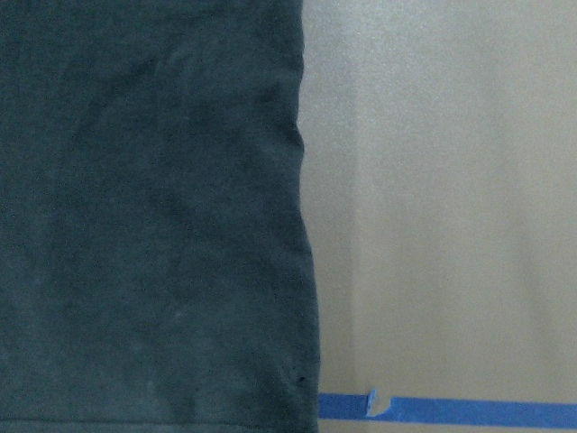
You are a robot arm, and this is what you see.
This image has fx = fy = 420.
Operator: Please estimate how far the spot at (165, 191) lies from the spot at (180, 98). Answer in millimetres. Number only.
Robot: 41
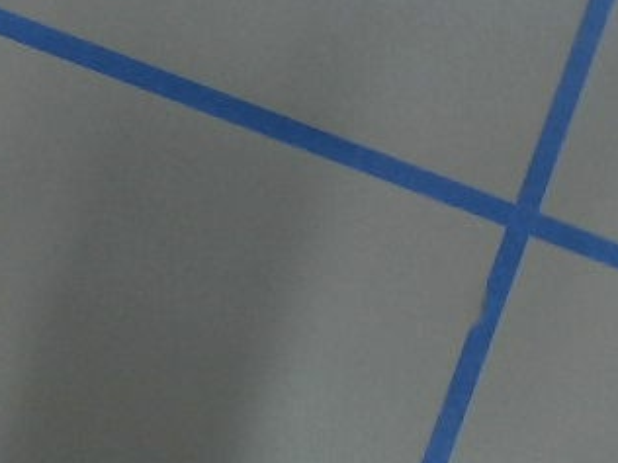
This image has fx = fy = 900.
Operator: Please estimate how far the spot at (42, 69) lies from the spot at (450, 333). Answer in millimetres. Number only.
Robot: 191
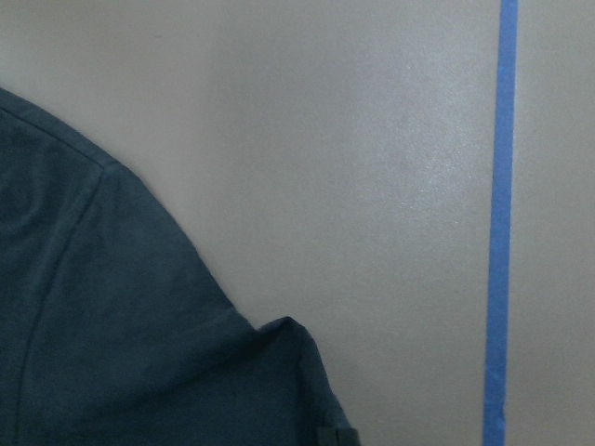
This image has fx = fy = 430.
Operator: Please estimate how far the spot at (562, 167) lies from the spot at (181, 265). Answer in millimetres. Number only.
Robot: 211
